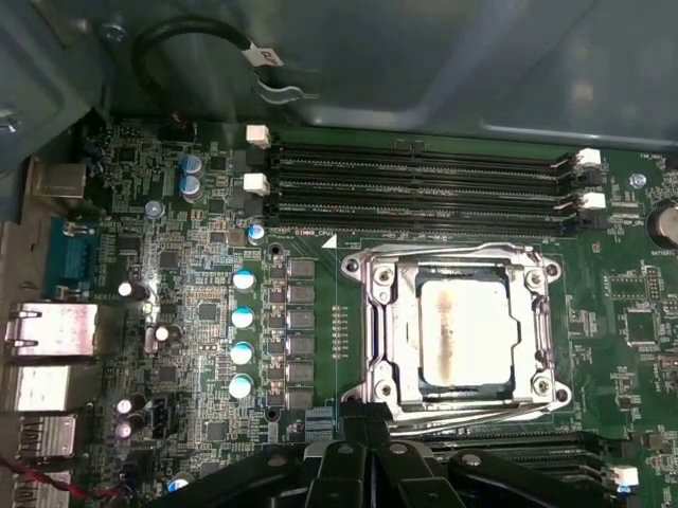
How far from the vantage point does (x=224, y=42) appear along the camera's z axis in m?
0.14

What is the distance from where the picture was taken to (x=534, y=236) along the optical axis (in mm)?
197

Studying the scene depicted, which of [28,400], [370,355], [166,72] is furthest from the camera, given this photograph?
[370,355]

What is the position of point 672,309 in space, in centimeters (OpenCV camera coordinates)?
(16.3, 2.5, 20.2)

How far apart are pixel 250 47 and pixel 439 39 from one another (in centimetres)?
6.4

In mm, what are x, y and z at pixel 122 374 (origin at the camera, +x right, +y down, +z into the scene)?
(-84, 45, 162)

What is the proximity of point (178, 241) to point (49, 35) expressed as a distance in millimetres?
85

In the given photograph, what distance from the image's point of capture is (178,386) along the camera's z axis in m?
0.16

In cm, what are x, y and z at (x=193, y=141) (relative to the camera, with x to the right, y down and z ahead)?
(-6.3, -5.1, 18.1)

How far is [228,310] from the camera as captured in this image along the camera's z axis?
0.562 ft

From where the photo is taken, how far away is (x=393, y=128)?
0.20 metres

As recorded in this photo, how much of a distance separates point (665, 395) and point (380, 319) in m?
0.14

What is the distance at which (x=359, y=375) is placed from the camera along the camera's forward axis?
0.573ft

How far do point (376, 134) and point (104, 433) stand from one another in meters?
0.17

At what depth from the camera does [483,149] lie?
0.20m

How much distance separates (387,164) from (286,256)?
0.204ft

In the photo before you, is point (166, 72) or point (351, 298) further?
point (351, 298)

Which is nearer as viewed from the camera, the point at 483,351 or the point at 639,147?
the point at 483,351

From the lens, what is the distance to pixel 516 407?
179mm

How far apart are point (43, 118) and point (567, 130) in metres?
0.21

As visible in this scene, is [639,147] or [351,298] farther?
[639,147]

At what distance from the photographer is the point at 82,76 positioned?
0.12 metres

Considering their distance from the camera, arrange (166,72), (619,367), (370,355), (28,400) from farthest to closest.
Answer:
(619,367) > (370,355) > (166,72) > (28,400)
